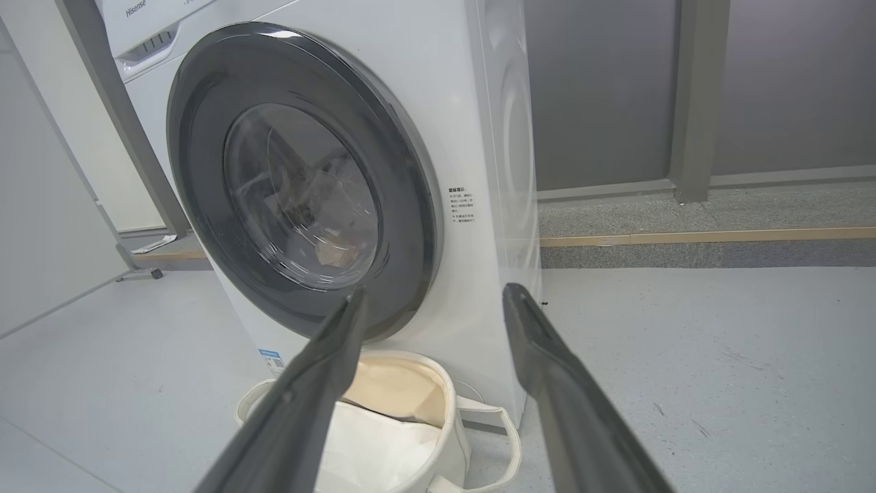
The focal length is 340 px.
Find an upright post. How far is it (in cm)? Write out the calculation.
Position in the image: (697, 103)
Opposite edges: (674, 100), (719, 103)
Apparent span = sqrt((719 - 674)**2 + (103 - 100)**2) = 45 px
Real span ~ 13.8 cm
Depth = focal length * real span / apparent span = 340 * 13.8 / 45 = 104.3 cm
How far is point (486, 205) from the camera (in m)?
0.423
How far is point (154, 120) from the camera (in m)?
0.562
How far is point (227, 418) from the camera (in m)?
0.816
